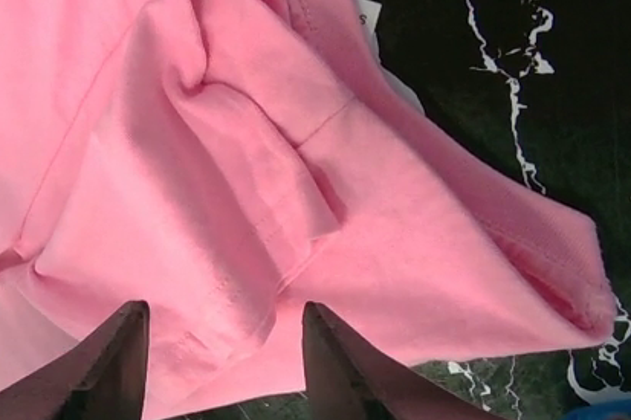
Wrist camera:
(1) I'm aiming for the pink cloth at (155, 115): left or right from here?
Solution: Left.
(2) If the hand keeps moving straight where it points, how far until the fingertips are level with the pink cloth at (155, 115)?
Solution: 83 millimetres.
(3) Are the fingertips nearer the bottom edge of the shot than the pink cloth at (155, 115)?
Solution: Yes.
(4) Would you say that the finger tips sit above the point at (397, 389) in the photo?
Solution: Yes.
